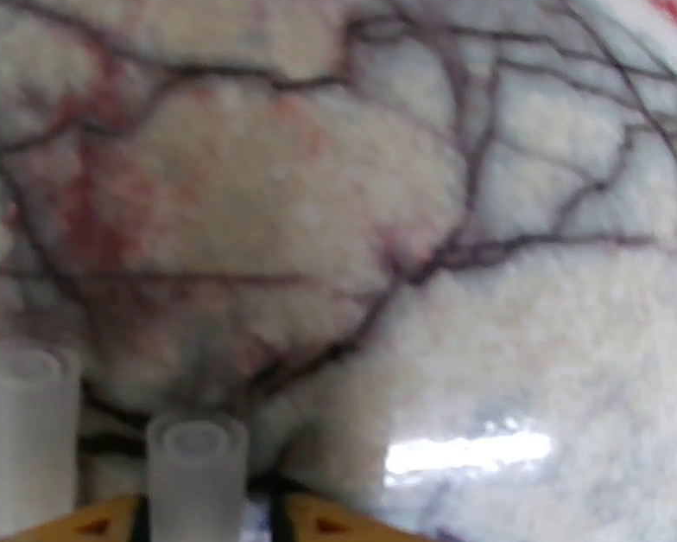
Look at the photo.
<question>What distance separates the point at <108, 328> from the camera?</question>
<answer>3.2 inches</answer>
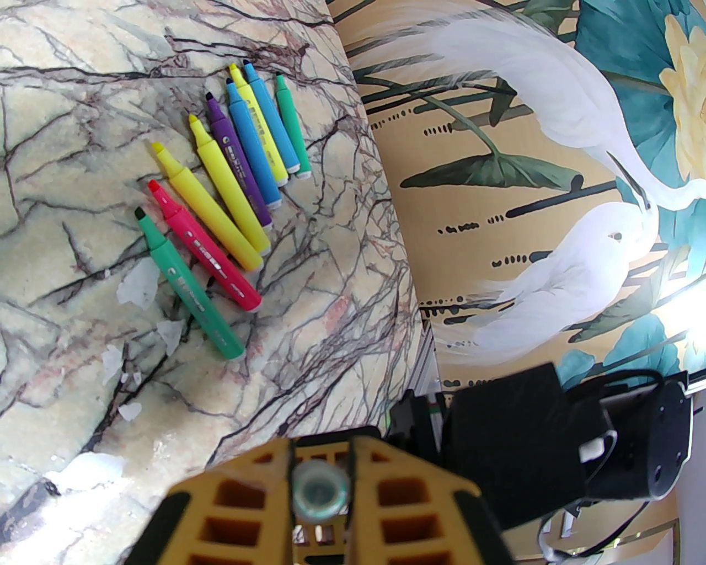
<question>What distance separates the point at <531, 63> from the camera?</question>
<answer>19.2 inches</answer>
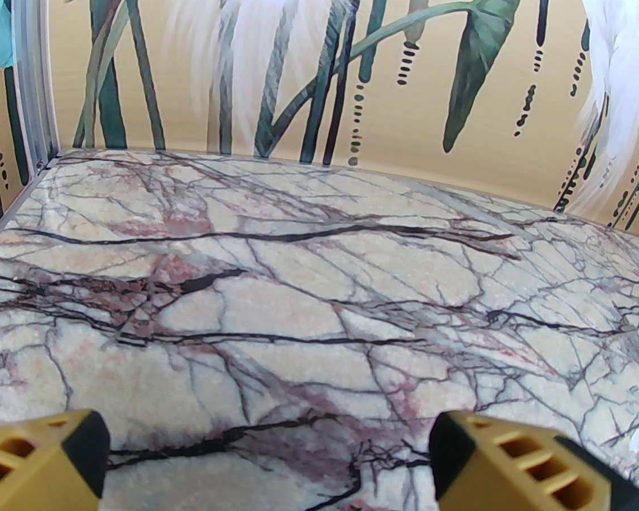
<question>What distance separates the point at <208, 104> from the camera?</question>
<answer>15.3 inches</answer>
